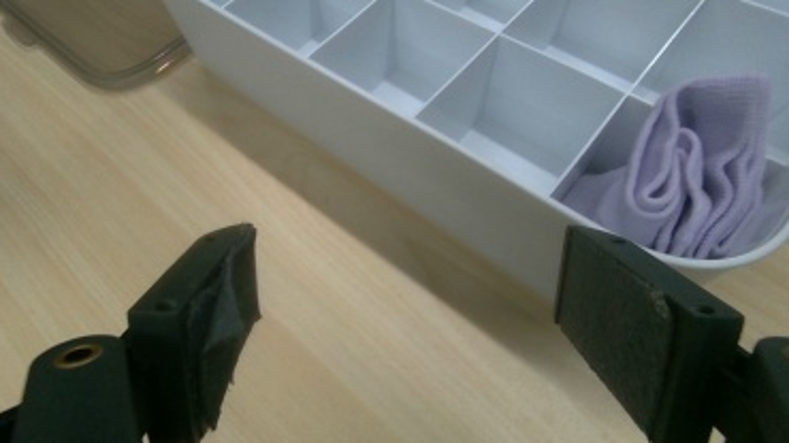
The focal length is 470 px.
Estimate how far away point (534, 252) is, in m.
0.172
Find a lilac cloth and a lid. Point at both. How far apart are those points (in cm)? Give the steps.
Lilac cloth: pixel (677, 201), depth ≈ 15.3 cm
Lid: pixel (90, 9), depth ≈ 33.3 cm
Difference across the image ≈ 33.6 cm
Depth difference = 33.3 − 15.3 = 18.0 cm
Total distance = √(difference across the image² + depth difference²) = √(33.6² + 18.0²) = 38.1 cm
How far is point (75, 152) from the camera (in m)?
0.270
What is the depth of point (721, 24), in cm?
21.6
